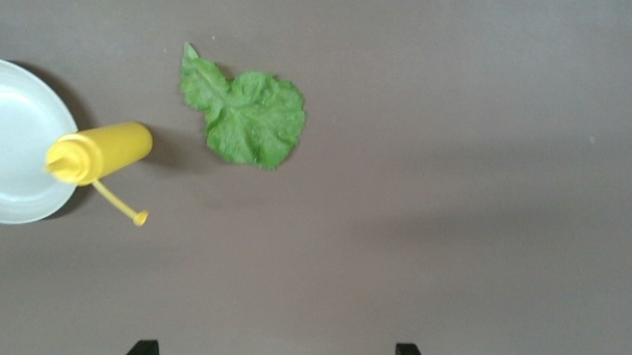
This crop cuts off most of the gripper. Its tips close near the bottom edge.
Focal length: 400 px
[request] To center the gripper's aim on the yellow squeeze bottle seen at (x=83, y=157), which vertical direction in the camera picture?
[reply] Up
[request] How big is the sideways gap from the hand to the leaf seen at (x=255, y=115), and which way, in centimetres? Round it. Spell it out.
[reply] Five centimetres to the left
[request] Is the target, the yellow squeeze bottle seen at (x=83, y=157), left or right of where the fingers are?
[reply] Left
